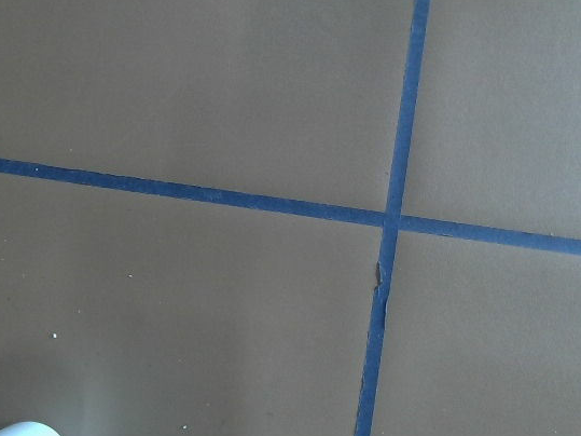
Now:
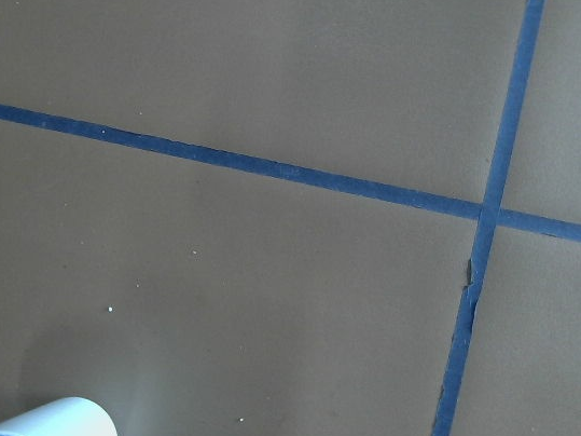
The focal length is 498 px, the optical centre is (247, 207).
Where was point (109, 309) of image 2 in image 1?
[53, 335]
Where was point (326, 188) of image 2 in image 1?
[246, 207]
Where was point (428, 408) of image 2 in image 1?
[351, 399]
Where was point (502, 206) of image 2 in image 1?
[402, 213]
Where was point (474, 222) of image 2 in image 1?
[379, 229]
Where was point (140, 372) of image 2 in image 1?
[87, 392]
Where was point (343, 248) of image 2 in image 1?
[266, 261]
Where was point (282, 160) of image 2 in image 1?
[205, 185]
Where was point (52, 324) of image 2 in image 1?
[0, 354]
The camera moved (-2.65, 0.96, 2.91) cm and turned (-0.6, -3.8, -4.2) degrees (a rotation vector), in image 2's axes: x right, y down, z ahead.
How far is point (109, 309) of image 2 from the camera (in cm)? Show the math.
Match in image 1: (53, 335)
Lens distortion: small
Corrected for the turn = (53, 335) rotated by (0.6, 3.8, 4.2) degrees = (82, 314)
Parallax in x = 82 − 109 = -27 px
Pixels from centre = 82 − 247 = -165 px
Depth = (focal length × move right − pixels from centre × move ahead) ÷ parallax = (498 × (-2.65) − (-165) × 2.91) ÷ (-27) = (-1319.7 − (-480.15)) ÷ (-27) = -839.55 ÷ (-27) = 31.1 cm
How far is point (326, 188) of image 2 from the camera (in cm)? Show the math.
Match in image 1: (246, 207)
Lens distortion: small
Corrected for the turn = (246, 207) rotated by (0.6, 3.8, 4.2) degrees = (279, 203)
Parallax in x = 279 − 326 = -47 px
Pixels from centre = 279 − 247 = 32 px
Depth = (focal length × move right − pixels from centre × move ahead) ÷ parallax = (498 × (-2.65) − 32 × 2.91) ÷ (-47) = (-1319.7 − 93.12) ÷ (-47) = -1412.82 ÷ (-47) = 30.1 cm
